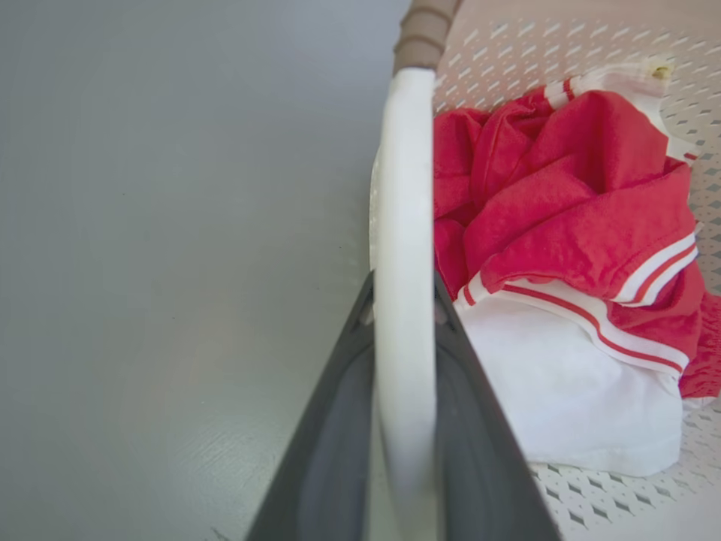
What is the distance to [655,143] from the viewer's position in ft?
0.576

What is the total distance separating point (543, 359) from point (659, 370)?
0.060 metres

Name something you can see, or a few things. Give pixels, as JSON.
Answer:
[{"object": "handle", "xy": [402, 188]}]

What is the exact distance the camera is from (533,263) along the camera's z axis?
0.166 meters

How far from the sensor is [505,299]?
0.582ft

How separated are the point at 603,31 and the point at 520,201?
0.089 m

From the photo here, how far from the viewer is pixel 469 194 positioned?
0.666 ft

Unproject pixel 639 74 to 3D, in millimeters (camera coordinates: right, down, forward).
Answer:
(152, -108, 182)

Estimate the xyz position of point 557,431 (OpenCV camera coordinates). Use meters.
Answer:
(0.092, 0.075, 0.166)

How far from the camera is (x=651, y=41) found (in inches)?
6.48

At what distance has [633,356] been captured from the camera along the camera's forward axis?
0.549ft

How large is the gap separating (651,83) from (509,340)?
16.5cm

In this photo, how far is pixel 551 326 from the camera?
0.560 feet

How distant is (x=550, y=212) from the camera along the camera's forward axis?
0.177 m

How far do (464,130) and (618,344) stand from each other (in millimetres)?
138
